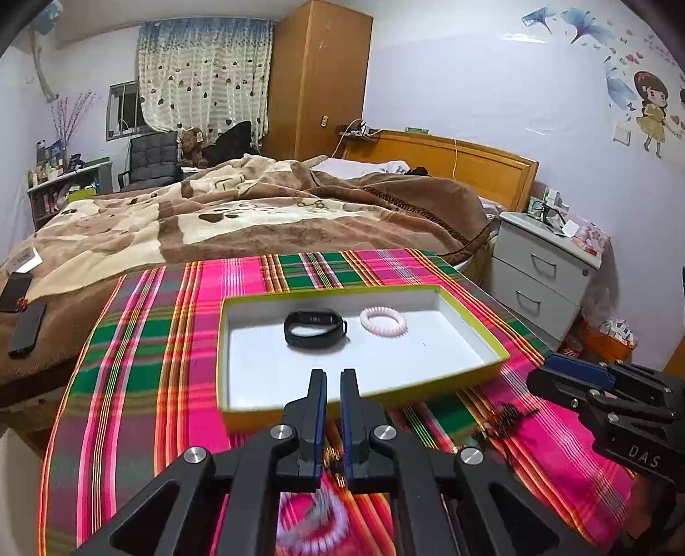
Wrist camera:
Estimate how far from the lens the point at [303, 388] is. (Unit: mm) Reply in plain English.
The point at [303, 388] has a depth from the camera of 232 millimeters.

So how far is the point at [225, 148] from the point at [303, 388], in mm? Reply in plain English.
A straight line from the point at [225, 148] to the point at [303, 388] would be 2460 millimeters long.

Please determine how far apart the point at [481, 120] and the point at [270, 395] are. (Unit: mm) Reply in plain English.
The distance from the point at [481, 120] to the point at [270, 395] is 1648 millimeters.

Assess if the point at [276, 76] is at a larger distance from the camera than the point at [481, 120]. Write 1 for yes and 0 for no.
1

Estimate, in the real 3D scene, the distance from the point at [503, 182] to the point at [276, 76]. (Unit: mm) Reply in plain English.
The vector from the point at [503, 182] to the point at [276, 76] has a length of 2079 millimeters.

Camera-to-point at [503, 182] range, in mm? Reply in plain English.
Along the camera's viewing axis, the point at [503, 182] is 1141 millimeters out.

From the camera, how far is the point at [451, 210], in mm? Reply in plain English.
Measured from the camera, the point at [451, 210] is 931 millimeters away.

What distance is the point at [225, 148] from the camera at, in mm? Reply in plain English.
The scene depth at the point at [225, 148] is 2111 millimeters.

